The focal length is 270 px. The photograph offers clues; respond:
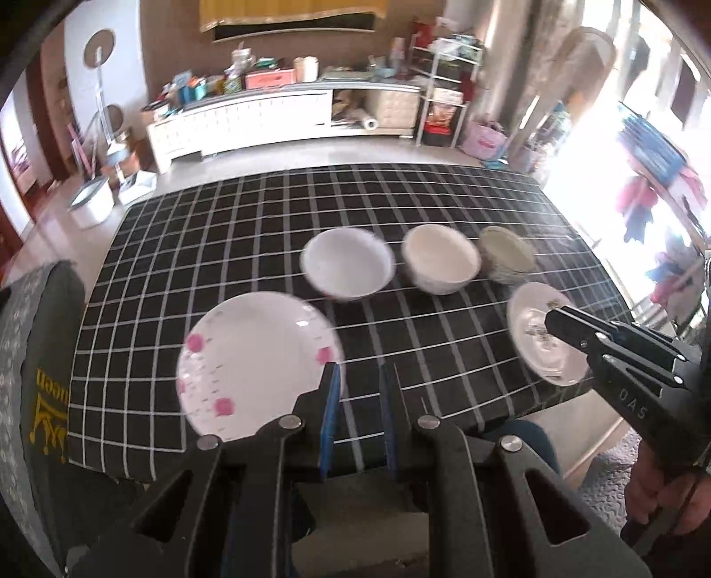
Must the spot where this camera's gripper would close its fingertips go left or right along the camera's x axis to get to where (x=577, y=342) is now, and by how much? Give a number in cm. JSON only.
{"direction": "right", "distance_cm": 14.1}

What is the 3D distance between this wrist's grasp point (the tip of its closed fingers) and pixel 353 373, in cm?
18.2

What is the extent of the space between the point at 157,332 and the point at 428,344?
371 mm

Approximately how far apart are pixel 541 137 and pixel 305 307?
2489 mm

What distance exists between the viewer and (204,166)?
50.54 inches

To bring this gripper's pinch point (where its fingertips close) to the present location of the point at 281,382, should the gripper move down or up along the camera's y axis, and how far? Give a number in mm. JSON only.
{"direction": "down", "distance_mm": 57}

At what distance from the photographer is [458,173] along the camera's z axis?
60.7cm

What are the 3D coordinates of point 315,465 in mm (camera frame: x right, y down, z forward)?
(-12, 45, 63)

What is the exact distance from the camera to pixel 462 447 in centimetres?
6.2

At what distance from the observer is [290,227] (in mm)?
434

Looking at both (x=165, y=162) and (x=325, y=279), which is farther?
(x=165, y=162)

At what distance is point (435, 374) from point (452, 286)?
114mm

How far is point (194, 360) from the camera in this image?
0.25 m

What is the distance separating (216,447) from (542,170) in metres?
2.37

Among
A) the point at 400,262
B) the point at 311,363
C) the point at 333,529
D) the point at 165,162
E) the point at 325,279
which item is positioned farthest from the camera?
the point at 165,162

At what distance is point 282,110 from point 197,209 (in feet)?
3.94

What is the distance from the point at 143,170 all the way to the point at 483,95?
233.6 centimetres

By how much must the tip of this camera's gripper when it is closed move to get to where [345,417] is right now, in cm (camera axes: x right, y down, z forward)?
(-1.4, 9.4, 14.4)

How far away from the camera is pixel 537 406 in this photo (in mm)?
291

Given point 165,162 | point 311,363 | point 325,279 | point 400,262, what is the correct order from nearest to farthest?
point 311,363
point 325,279
point 400,262
point 165,162

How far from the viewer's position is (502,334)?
35.1 centimetres

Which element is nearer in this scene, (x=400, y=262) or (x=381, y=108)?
(x=400, y=262)

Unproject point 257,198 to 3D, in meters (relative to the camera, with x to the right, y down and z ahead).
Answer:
(-0.196, -0.193, 0.474)

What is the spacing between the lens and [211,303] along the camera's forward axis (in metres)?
0.34

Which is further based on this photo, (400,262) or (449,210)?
(449,210)

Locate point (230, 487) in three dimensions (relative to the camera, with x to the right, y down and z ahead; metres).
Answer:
(-0.037, 0.054, 0.057)

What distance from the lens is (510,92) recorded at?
1.29 metres
